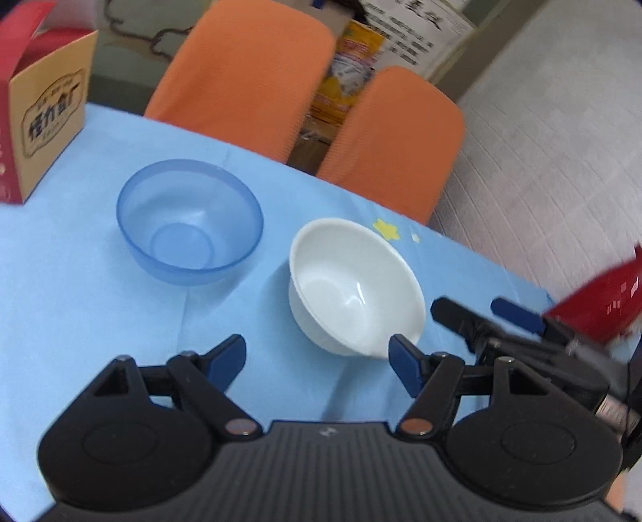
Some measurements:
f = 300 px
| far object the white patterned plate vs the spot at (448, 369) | not in this picture |
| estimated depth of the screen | no screen visible |
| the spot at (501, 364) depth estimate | 87 mm |
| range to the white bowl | 261 mm |
